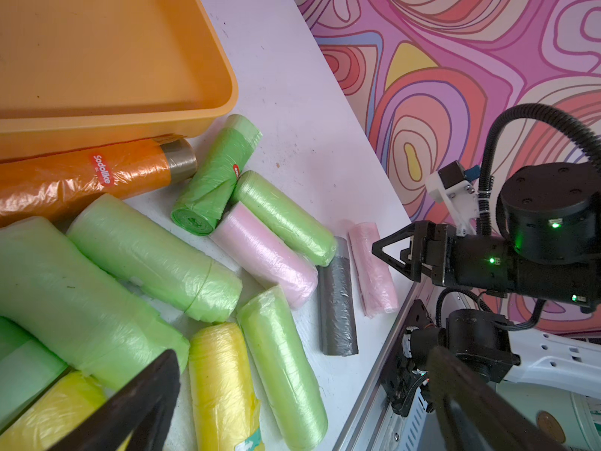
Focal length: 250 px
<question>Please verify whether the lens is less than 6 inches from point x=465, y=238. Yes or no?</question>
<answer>no</answer>
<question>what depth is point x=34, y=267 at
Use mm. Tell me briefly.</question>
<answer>The camera is separated from point x=34, y=267 by 153 millimeters.</answer>
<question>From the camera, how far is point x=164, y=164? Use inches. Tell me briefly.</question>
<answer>The z-distance from the camera to point x=164, y=164 is 9.3 inches.</answer>
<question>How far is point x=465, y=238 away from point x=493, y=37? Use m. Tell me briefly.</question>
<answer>Measured in 3D, the distance from point x=465, y=238 to point x=493, y=37 is 0.409 meters.</answer>
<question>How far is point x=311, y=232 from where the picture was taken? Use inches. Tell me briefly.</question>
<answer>Seen from the camera, point x=311, y=232 lies at a depth of 12.8 inches.</answer>
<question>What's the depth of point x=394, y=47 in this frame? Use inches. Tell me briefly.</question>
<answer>Point x=394, y=47 is at a depth of 21.8 inches.</answer>
